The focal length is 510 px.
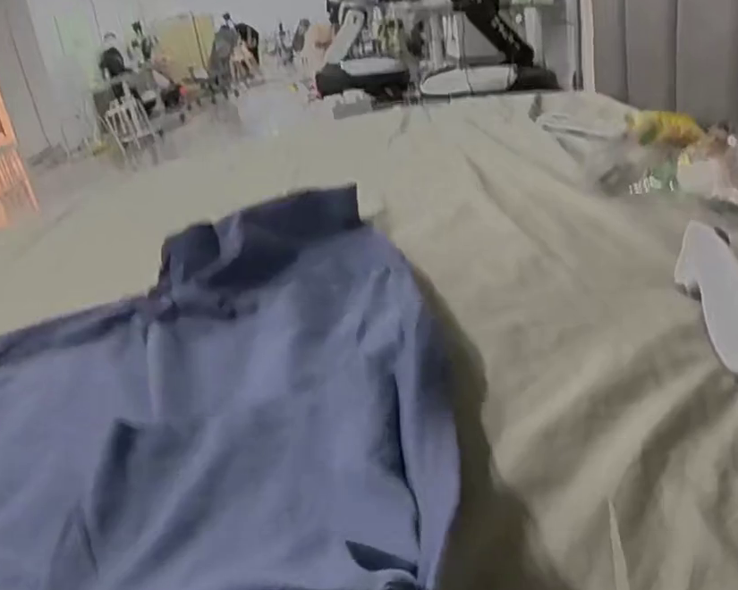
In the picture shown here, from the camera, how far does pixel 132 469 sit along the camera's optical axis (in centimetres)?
24.6

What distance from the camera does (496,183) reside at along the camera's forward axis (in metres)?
0.531

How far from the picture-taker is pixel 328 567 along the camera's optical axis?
0.170m

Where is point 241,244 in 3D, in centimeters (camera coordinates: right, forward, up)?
(-10.6, 42.1, 4.5)

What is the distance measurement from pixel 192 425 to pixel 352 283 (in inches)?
6.40

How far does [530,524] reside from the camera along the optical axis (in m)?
0.194

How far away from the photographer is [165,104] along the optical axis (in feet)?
19.485

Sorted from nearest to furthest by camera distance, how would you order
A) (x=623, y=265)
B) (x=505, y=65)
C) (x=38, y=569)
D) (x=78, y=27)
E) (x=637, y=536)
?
(x=637, y=536)
(x=38, y=569)
(x=623, y=265)
(x=505, y=65)
(x=78, y=27)

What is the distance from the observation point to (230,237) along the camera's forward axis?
43.1 cm

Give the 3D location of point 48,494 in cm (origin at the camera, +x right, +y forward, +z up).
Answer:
(-20.0, 25.6, -11.0)

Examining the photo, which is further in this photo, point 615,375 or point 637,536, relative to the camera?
point 615,375

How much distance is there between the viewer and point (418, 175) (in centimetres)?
59.3

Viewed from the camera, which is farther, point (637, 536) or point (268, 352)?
point (268, 352)

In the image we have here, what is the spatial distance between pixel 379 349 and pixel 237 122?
4894 millimetres

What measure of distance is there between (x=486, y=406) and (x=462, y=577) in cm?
10.1

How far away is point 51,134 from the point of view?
19.860 feet

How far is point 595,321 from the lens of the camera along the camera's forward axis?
1.009ft

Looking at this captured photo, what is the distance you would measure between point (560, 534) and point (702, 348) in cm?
16.8

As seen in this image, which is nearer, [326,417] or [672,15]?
[326,417]

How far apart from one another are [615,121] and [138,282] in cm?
69.9

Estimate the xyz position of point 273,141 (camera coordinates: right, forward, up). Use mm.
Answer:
(-178, 930, 291)

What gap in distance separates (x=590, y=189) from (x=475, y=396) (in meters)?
0.321

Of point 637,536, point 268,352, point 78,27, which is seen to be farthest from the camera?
point 78,27
